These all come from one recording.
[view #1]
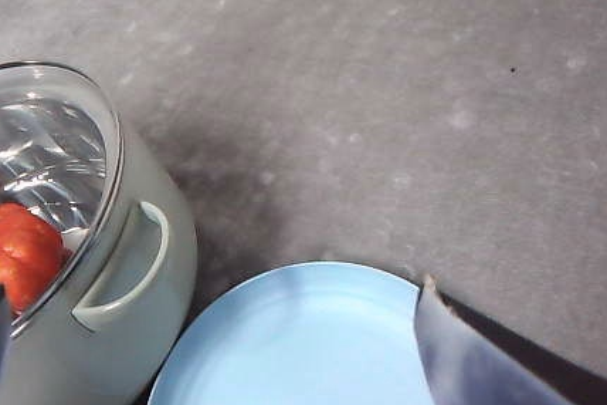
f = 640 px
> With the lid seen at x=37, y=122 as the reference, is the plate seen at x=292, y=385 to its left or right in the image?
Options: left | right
right
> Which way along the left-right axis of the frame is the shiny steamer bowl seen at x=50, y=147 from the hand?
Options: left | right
left
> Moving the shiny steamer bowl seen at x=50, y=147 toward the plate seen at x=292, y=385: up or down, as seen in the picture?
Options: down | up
down
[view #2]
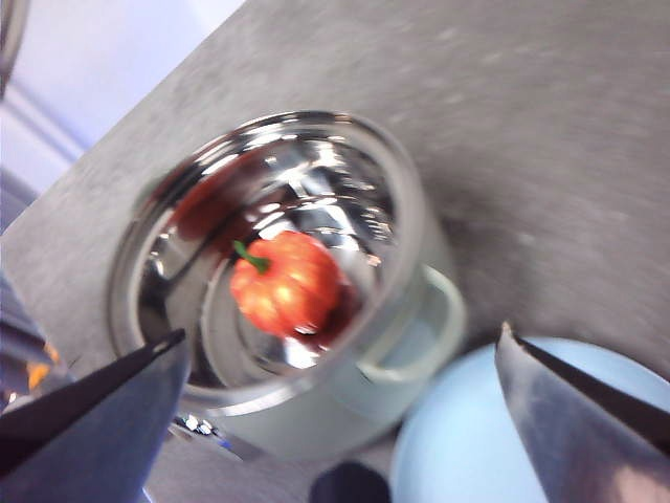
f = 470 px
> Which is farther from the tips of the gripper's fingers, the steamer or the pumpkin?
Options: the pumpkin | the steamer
the pumpkin
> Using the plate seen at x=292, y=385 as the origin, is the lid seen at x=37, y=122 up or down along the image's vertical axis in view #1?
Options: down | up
up
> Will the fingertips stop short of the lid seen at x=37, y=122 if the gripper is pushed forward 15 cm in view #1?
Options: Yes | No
Yes
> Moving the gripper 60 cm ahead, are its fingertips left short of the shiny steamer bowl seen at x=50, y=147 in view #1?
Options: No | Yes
No
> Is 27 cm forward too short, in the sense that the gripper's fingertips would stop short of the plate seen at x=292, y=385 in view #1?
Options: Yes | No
No
